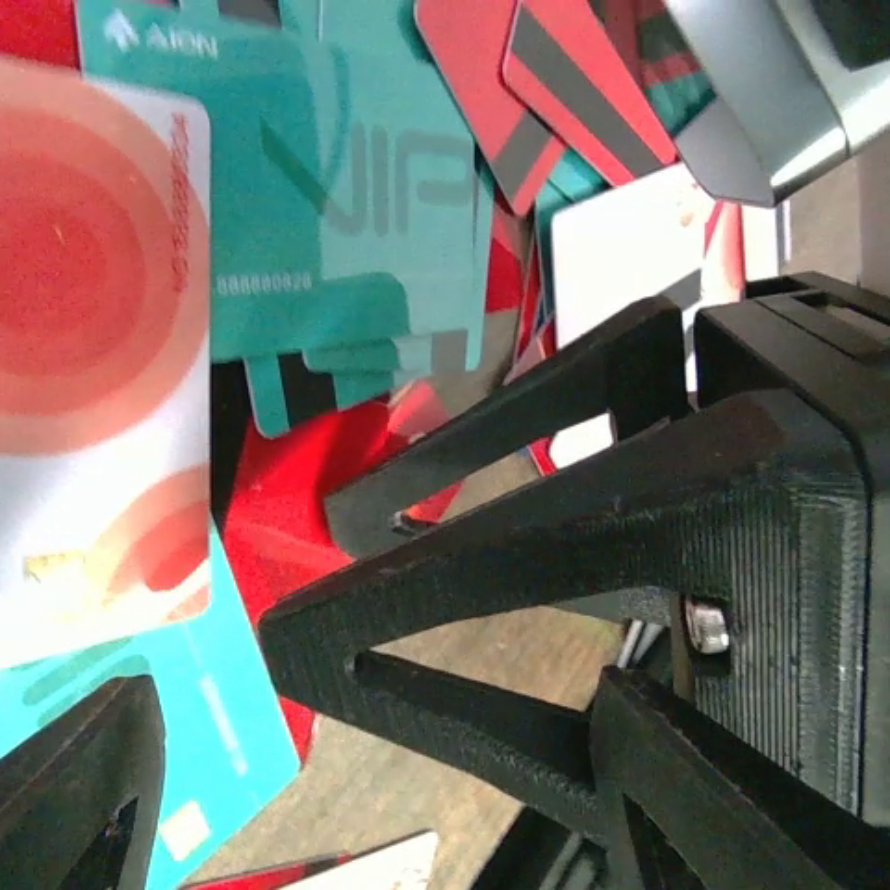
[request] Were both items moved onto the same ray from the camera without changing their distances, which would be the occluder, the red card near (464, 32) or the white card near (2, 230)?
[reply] The white card
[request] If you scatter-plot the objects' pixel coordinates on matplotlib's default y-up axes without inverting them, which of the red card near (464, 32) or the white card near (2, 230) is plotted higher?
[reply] The white card
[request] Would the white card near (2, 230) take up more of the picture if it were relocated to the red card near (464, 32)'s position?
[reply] No
